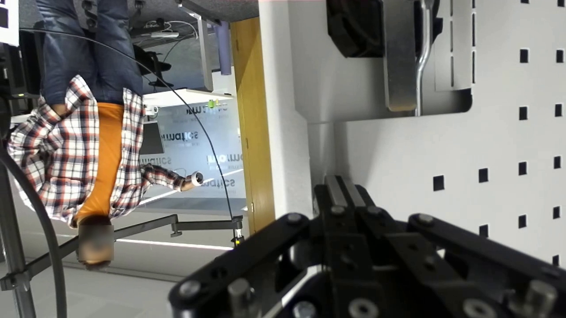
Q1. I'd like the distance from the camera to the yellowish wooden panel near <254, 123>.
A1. 321.1 centimetres.

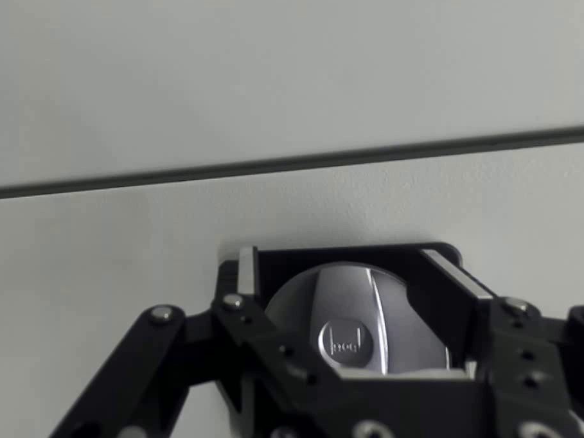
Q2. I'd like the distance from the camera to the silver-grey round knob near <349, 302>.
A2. 17.0 centimetres.

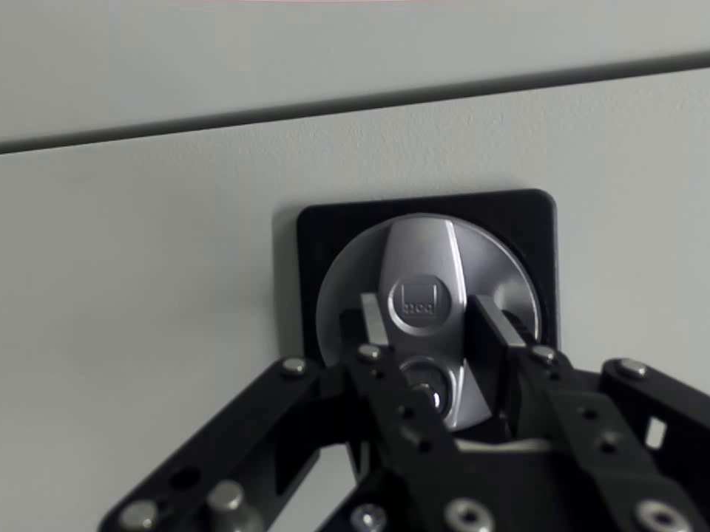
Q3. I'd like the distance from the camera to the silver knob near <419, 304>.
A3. 16.6 centimetres.

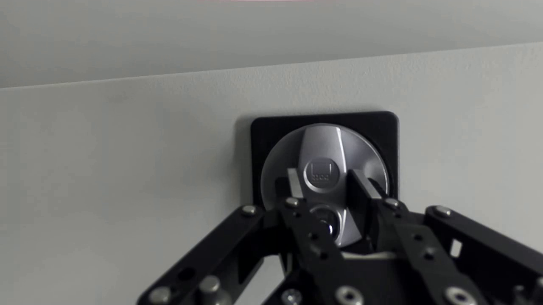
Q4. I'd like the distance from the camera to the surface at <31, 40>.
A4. 36.3 centimetres.

